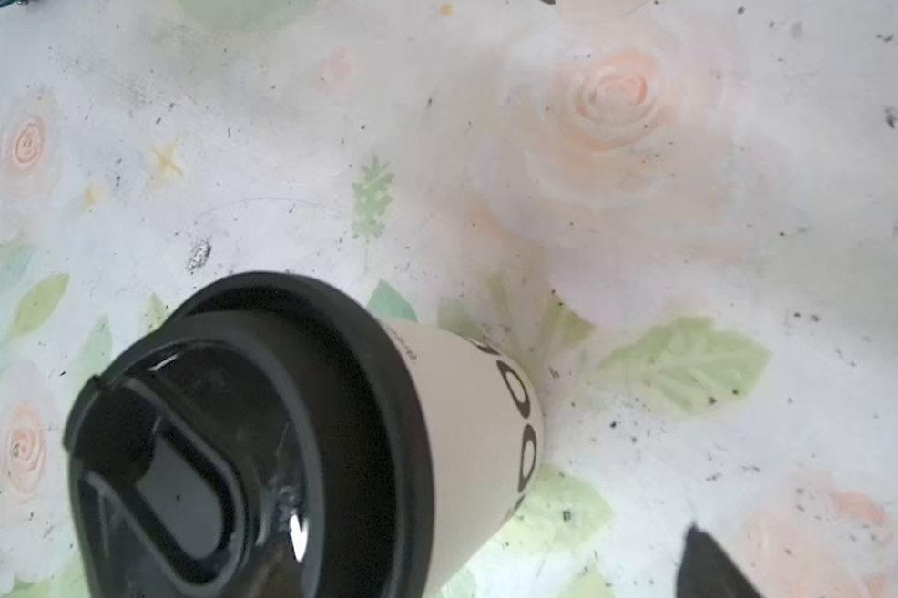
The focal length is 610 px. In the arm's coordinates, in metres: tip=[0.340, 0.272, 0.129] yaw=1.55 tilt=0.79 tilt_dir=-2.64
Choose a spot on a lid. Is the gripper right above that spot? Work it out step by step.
Lid: at (196, 471)
Spot straight below the gripper: (651, 448)
Offset right in the image ~ -0.064 m
Offset up in the image ~ 0.007 m (as if seen from straight overhead; perspective puts the point's pixel below the landing spot)
Image right, in the arm's axes = (cos(yaw), sin(yaw)) = (cos(1.55), sin(1.55)) = (0.021, 1.000)
Image up, in the arm's axes = (-sin(yaw), cos(yaw)) = (-1.000, 0.021)
Move = offset right * image right + offset up * image up = -0.064 * (0.021, 1.000) + 0.007 * (-1.000, 0.021) = (-0.008, -0.064) m
Goal = tip + move = (0.340, 0.272) + (-0.008, -0.064) = (0.332, 0.208) m
Distance to move = sqrt((-0.008)**2 + (-0.064)**2) = 0.064 m
Lined up (within 0.02 m)? 0.064 >= 0.02, so no
